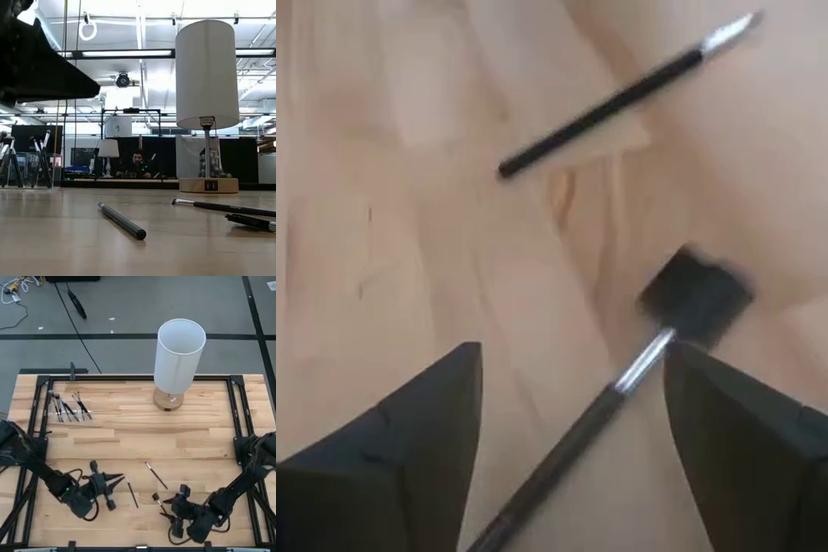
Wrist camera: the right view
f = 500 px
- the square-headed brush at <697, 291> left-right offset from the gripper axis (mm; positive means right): 36
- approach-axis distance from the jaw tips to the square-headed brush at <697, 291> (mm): 33
